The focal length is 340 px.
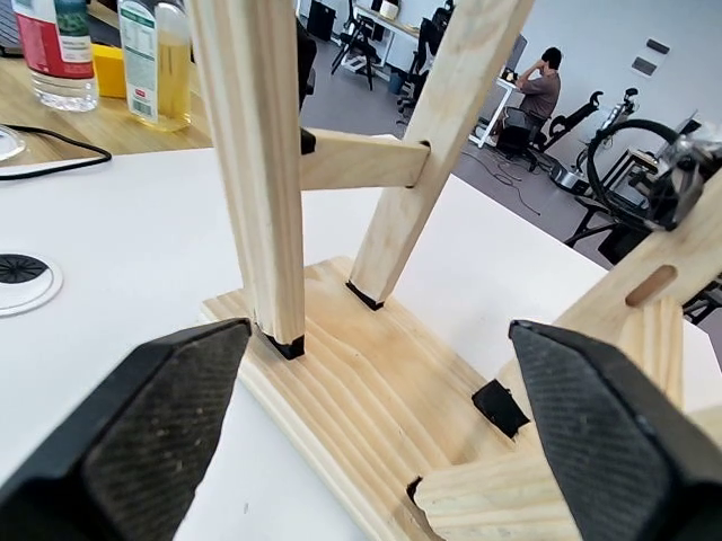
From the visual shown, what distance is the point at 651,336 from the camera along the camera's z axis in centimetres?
17.4

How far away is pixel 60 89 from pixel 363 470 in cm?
53.1

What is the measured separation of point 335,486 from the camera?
188 mm

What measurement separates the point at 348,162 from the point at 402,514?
0.18 meters

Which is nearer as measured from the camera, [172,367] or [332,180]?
[172,367]

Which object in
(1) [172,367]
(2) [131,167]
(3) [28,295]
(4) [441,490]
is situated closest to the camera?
(1) [172,367]

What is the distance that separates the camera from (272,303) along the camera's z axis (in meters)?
0.17

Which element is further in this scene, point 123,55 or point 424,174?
point 123,55

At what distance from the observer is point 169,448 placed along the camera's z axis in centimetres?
6.3

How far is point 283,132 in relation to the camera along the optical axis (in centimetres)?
12.0

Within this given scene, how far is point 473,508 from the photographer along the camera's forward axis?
0.15m

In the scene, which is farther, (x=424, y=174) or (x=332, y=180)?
(x=424, y=174)

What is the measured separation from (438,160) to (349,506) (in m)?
0.20

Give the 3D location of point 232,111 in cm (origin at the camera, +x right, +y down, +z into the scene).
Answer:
(-4.7, -6.3, 11.5)

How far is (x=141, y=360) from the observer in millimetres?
62

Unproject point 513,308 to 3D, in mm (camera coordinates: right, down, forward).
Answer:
(169, 13, 411)

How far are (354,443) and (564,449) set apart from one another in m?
0.15

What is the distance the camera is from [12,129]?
1.057ft

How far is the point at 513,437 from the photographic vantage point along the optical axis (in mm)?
246

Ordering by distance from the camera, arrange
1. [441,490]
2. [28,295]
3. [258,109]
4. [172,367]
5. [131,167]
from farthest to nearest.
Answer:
[131,167] > [28,295] > [441,490] > [258,109] > [172,367]

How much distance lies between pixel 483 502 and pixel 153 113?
1.803 feet

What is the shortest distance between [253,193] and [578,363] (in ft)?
0.40

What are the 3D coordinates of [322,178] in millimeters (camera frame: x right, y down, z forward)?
(-24, -56, 161)
